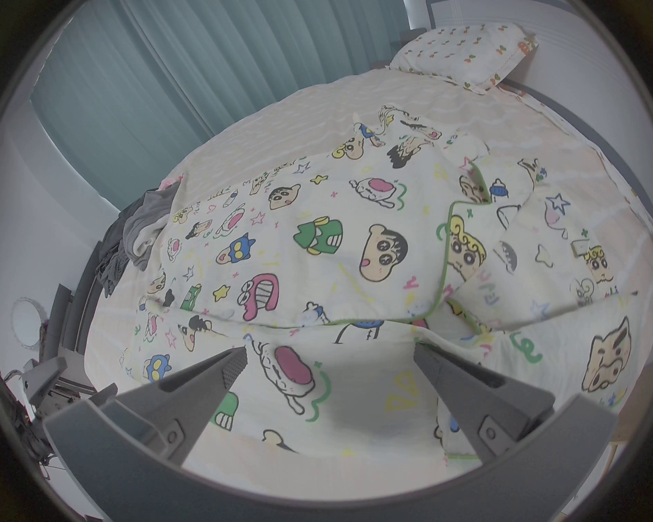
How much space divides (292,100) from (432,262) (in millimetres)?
968

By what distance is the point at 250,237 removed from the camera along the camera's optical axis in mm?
211

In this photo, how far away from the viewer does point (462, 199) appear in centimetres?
12.3

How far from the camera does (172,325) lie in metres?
0.16

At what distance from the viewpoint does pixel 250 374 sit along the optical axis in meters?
0.11

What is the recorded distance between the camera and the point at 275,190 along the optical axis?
23.0cm

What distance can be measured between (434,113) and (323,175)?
0.854ft

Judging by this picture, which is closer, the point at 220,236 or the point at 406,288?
the point at 406,288

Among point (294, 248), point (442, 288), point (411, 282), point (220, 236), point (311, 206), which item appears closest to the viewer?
point (442, 288)

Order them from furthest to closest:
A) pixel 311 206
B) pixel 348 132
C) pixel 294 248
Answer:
pixel 348 132, pixel 311 206, pixel 294 248

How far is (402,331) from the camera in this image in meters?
0.09

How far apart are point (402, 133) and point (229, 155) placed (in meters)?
0.51

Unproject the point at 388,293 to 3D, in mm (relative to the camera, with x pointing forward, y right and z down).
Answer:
(127, 46, 24)

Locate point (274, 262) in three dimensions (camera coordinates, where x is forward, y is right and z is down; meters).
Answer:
(0.174, -0.052, 0.001)

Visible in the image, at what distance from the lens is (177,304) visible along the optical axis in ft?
0.60

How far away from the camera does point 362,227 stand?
0.534 ft

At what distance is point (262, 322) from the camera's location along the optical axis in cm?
13.7

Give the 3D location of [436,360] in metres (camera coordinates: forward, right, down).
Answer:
(0.065, 0.049, 0.044)

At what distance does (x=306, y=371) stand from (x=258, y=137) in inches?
23.84

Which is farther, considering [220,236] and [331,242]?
[220,236]

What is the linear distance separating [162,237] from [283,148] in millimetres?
356

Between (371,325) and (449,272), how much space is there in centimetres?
6.3

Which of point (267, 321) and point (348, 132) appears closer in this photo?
point (267, 321)
